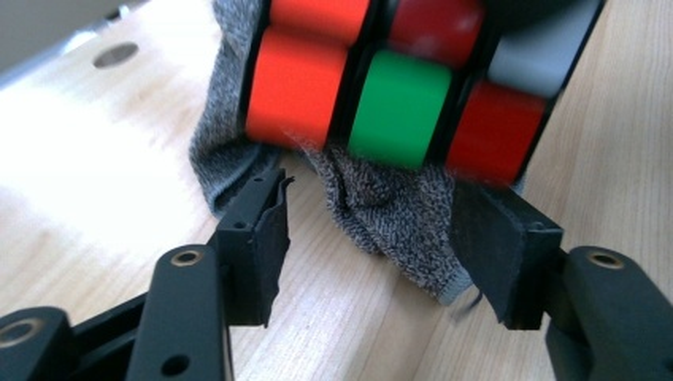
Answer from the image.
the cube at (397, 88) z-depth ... 9.5 centimetres
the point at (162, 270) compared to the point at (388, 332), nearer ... The point at (162, 270)
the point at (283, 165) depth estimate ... 22.4 centimetres
